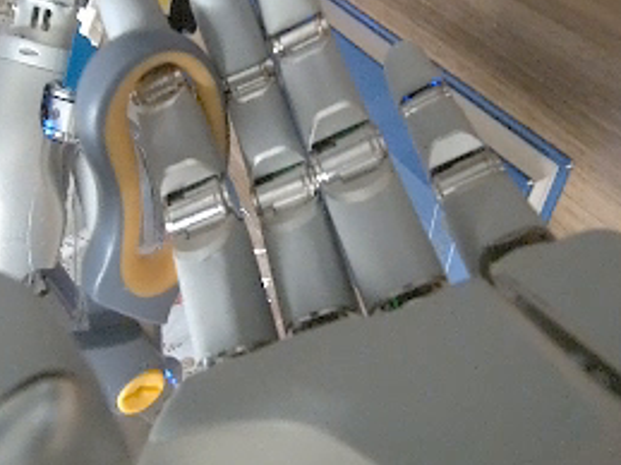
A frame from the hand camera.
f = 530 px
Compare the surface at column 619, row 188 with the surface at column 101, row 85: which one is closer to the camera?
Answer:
The surface at column 101, row 85.
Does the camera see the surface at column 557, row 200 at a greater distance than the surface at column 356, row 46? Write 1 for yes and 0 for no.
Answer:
0
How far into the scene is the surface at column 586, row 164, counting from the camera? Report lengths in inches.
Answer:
7.8 in.
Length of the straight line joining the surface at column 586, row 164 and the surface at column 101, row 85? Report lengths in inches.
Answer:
6.7 in.
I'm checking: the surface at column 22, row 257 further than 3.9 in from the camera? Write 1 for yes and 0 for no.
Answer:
1
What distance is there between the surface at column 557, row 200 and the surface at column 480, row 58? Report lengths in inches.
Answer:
2.3 in.
